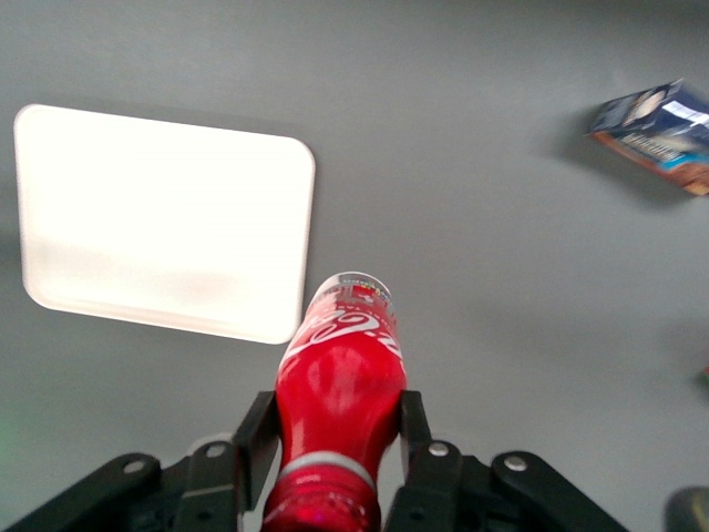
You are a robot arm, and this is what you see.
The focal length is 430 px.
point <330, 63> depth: 49.9 centimeters
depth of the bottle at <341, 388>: 14.2 centimeters
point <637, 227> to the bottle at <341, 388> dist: 51.8 centimeters
